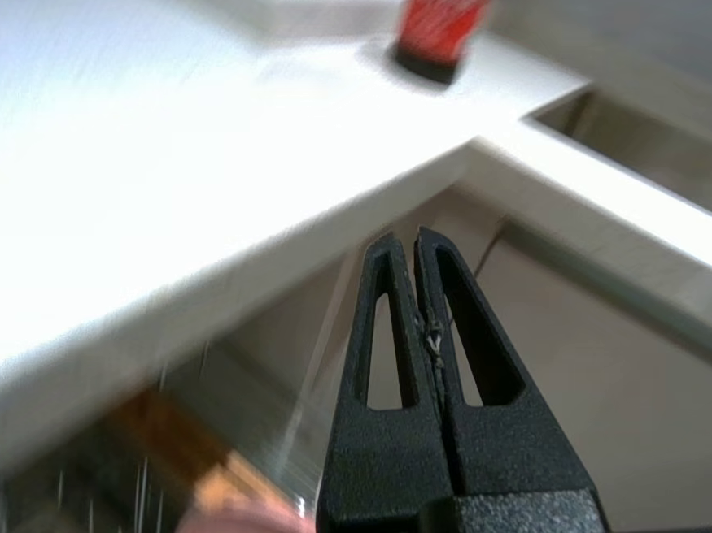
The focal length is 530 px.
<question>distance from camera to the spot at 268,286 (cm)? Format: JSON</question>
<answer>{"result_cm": 22.7}</answer>
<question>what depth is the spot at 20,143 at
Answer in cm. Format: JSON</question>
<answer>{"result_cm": 21.4}</answer>
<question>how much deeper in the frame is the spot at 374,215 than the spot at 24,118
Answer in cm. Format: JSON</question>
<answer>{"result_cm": 6.4}</answer>
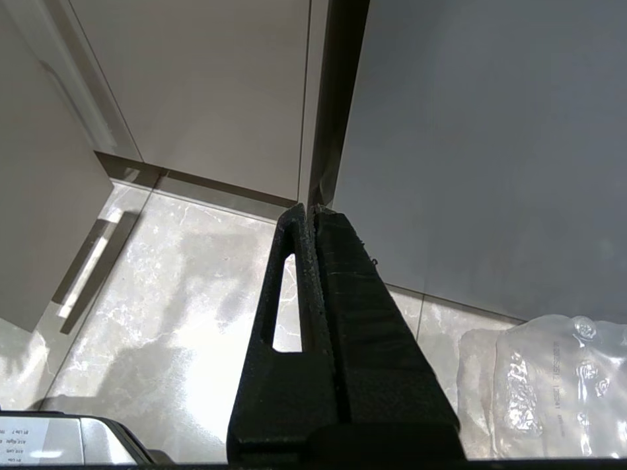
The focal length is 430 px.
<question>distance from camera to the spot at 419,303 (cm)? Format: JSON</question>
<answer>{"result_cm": 73.3}</answer>
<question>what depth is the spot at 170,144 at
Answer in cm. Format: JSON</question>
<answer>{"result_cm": 69.0}</answer>
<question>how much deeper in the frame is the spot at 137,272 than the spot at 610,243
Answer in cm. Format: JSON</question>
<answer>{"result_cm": 29.0}</answer>
